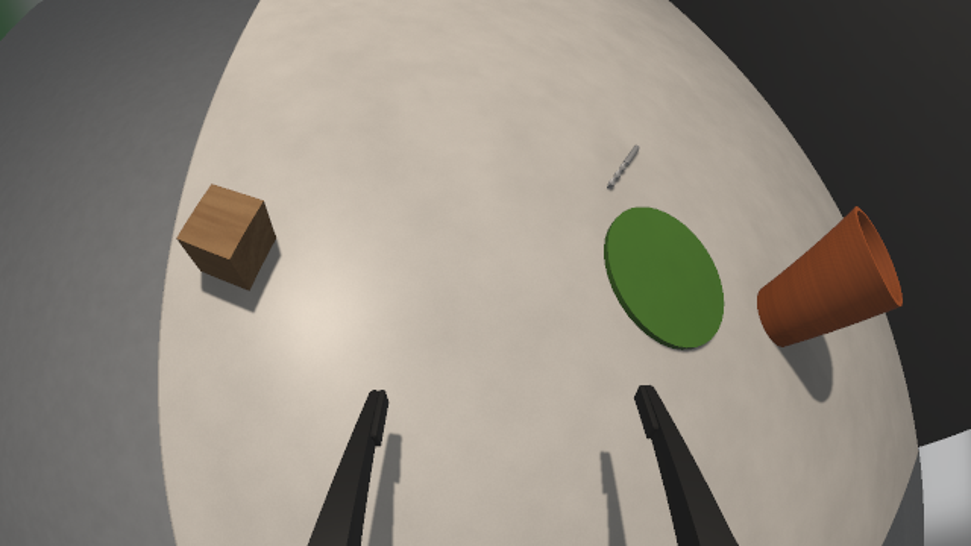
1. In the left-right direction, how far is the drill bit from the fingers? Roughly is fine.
right by 8 cm
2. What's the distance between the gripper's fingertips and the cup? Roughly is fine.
19 cm
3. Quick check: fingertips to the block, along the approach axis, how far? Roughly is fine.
3 cm
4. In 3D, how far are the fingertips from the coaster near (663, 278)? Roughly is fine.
12 cm
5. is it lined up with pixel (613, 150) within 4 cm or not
nope
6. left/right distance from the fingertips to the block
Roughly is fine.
left by 10 cm
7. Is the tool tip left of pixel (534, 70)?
yep
